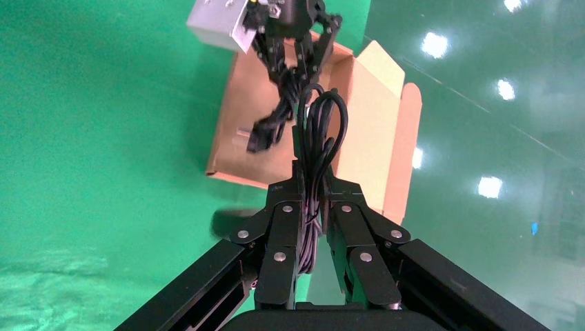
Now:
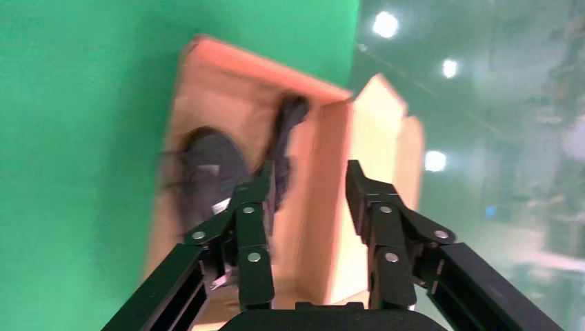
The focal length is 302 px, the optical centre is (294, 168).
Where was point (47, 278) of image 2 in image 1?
[151, 121]
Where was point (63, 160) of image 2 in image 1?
[165, 55]
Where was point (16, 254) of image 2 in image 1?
[138, 103]
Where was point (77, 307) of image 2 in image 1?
[164, 143]
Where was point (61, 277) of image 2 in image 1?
[157, 122]
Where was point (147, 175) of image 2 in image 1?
[210, 74]
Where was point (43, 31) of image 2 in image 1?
out of view
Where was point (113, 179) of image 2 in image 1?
[191, 72]
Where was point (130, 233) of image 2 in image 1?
[197, 107]
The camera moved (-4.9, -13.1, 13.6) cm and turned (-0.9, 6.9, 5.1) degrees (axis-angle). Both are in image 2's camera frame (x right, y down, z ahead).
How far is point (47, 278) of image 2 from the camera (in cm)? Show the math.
Match in image 1: (151, 121)
Lens distortion: small
With the camera's turn undone = (151, 121) rotated by (0.9, -6.9, -5.1) degrees = (99, 128)
Parallax in y = 128 − 278 = -150 px
Pixels from centre = 128 − 168 = -40 px
Depth = (focal length × move down − pixels from centre × move ahead) ÷ parallax = (302 × (-13.1) − (-40) × 13.6) ÷ (-150) = (-3956.2 − (-544)) ÷ (-150) = -3412.2 ÷ (-150) = 22.7 cm
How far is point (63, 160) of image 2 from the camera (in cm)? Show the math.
Match in image 1: (165, 55)
Lens distortion: small
With the camera's turn undone = (165, 55) rotated by (0.9, -6.9, -5.1) degrees = (108, 57)
Parallax in y = 57 − 160 = -103 px
Pixels from centre = 57 − 168 = -111 px
Depth = (focal length × move down − pixels from centre × move ahead) ÷ parallax = (302 × (-13.1) − (-111) × 13.6) ÷ (-103) = (-3956.2 − (-1509.6)) ÷ (-103) = -2446.6 ÷ (-103) = 23.8 cm
